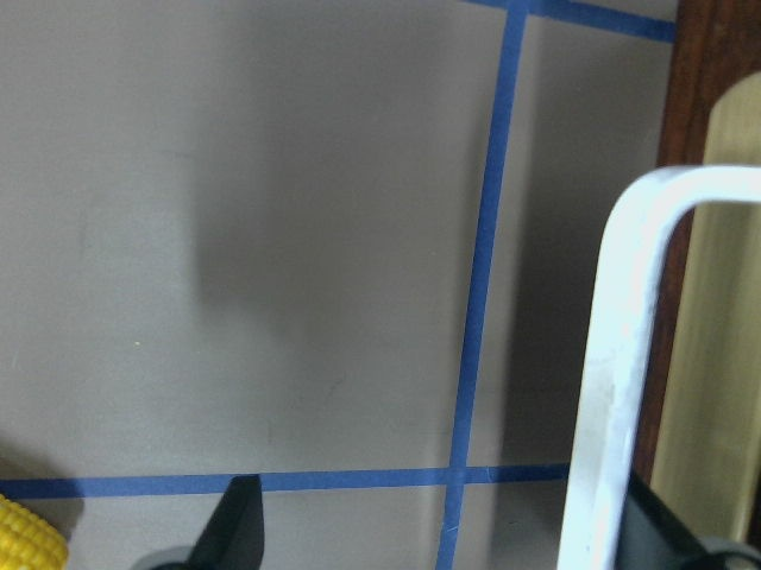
how much further does the gripper need to advance to be level with the yellow corn at (32,545)
Use m. Roughly is fine. about 0.06 metres
The yellow corn at (32,545) — how much sideways and how much up or down to line up (m)? Roughly is fine. left 0.16 metres, down 0.06 metres
